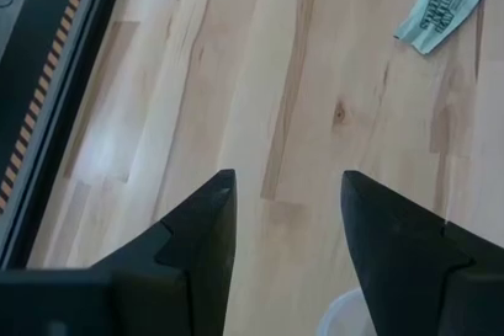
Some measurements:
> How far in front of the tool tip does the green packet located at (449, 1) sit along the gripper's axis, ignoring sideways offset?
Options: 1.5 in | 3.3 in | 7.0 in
7.0 in
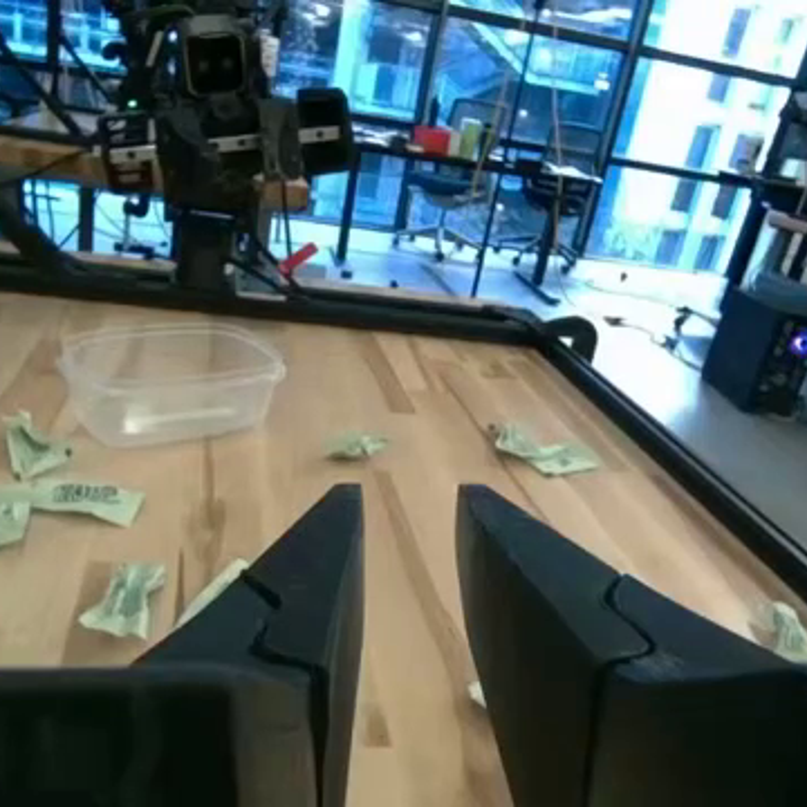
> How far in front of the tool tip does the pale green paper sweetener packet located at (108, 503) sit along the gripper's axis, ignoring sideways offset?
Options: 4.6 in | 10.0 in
10.0 in
